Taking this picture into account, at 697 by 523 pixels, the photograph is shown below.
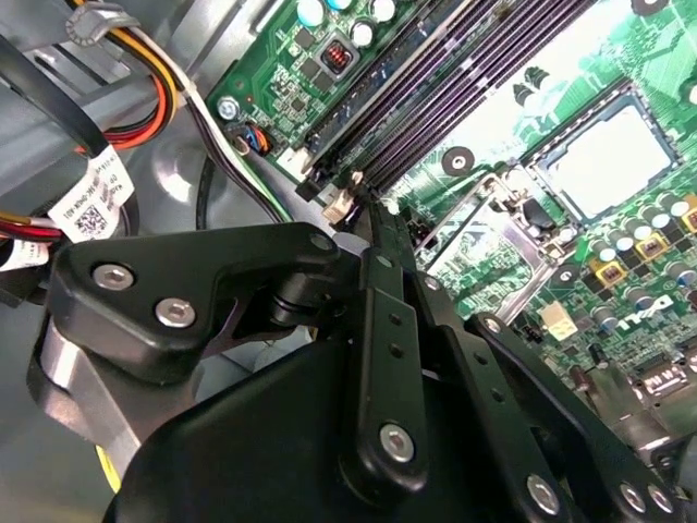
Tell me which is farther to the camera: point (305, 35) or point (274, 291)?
point (305, 35)

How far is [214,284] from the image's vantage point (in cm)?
8.2

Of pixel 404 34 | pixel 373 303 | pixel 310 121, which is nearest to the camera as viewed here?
pixel 373 303

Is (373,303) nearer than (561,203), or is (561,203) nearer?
(373,303)

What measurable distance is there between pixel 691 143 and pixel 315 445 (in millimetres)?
175

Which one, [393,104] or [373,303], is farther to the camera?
[393,104]

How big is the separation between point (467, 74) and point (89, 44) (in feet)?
0.361

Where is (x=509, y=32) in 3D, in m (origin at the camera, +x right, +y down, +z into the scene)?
(0.050, -0.071, 0.133)

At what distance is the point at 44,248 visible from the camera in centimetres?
12.4

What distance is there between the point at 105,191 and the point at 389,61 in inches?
3.35

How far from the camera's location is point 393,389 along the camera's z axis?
0.074 m

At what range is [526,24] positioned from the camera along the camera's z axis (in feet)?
0.435

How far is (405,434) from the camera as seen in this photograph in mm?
66

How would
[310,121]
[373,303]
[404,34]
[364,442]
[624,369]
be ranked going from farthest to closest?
[624,369] → [310,121] → [404,34] → [373,303] → [364,442]

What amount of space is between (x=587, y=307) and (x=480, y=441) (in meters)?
0.156

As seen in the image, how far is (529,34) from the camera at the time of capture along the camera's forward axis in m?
0.134

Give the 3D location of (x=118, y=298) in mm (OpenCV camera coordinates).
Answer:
(-37, 6, 69)

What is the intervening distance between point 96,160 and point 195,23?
0.247ft

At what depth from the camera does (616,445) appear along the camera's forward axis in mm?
91

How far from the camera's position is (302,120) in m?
0.155

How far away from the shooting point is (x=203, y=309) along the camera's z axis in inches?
2.96

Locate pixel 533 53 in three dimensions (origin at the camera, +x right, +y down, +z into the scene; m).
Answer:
(0.060, -0.066, 0.137)

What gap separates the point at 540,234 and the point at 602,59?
0.065 meters
